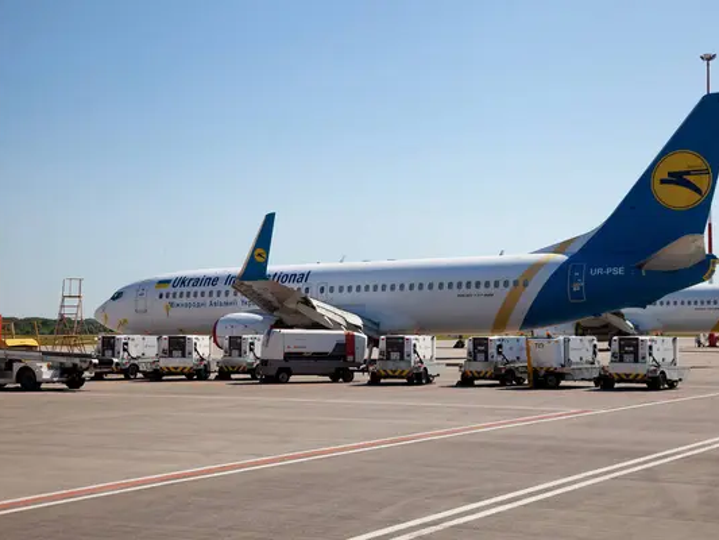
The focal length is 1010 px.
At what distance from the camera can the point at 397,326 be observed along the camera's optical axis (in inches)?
1719

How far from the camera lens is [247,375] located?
40.1 m

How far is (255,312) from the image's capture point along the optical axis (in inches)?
1765

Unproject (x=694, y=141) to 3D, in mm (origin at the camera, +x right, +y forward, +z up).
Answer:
(11975, 35897, 4611)

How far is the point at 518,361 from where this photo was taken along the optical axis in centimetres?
3109

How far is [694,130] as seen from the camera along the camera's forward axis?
3587cm

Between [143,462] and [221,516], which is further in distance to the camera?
[143,462]

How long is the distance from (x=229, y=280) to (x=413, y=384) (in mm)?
18116

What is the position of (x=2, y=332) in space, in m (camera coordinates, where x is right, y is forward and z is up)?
(-13.13, 37.12, -2.30)

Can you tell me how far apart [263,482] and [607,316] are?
158ft

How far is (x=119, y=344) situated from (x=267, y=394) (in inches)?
466

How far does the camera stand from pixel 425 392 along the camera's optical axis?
2803 centimetres

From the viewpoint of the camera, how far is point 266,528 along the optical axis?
9.15 m

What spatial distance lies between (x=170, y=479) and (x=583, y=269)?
93.8 ft

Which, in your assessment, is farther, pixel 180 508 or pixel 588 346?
pixel 588 346

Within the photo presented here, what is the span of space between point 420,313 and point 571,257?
7154mm

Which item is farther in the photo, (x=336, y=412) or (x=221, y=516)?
(x=336, y=412)

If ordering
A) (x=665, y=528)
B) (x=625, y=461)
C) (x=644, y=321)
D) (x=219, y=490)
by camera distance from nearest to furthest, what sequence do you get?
(x=665, y=528), (x=219, y=490), (x=625, y=461), (x=644, y=321)

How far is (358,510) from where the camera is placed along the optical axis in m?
9.92

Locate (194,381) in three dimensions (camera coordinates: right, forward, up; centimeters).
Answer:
(-569, 3485, -385)

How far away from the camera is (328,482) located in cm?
1180

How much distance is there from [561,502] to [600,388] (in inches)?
764

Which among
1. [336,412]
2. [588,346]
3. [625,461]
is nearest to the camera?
[625,461]
